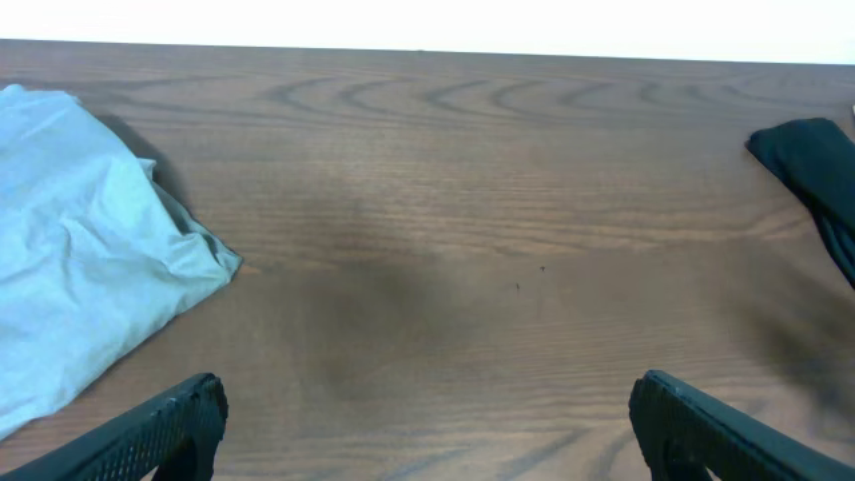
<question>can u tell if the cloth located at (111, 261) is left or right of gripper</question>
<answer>Going by the photo, left.</answer>
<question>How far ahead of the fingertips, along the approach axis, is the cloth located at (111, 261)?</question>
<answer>Roughly 0.239 m.</answer>
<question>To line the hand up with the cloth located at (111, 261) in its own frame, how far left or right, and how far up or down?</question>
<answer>It's 0.263 m to the left and 0.098 m down in the gripper's frame.</answer>
